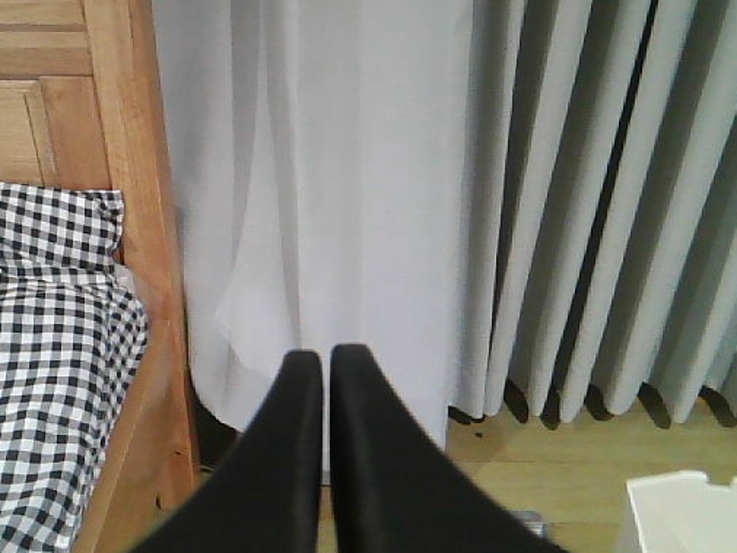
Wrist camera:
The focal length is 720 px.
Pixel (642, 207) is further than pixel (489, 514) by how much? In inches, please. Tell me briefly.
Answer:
The range offset of pixel (642, 207) beyond pixel (489, 514) is 44.8 inches.
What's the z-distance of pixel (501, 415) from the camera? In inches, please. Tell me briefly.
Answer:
The photo places pixel (501, 415) at a depth of 57.0 inches.
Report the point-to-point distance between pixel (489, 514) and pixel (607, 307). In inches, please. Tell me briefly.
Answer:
The distance separating pixel (489, 514) and pixel (607, 307) is roughly 49.1 inches.
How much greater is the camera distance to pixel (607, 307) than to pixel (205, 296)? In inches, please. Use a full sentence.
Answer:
Pixel (607, 307) is more remote from the camera than pixel (205, 296) by 8.2 inches.
